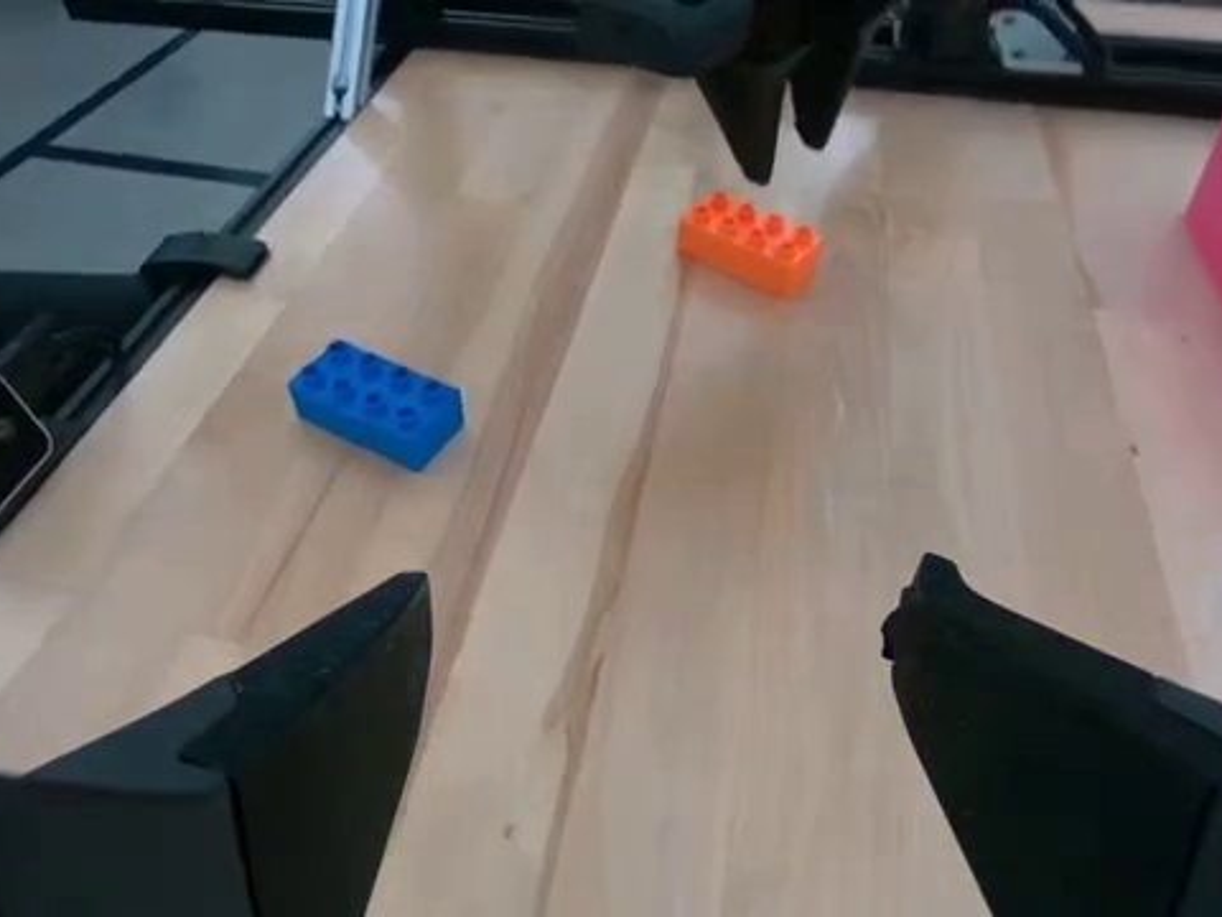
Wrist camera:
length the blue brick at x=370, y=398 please Approximately 67 mm.
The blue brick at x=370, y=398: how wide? That'd be about 36 mm.
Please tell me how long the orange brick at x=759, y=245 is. Probably 67 mm.
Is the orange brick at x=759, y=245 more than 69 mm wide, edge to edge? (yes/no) No
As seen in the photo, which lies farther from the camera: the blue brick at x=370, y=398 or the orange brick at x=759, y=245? The more distant is the orange brick.
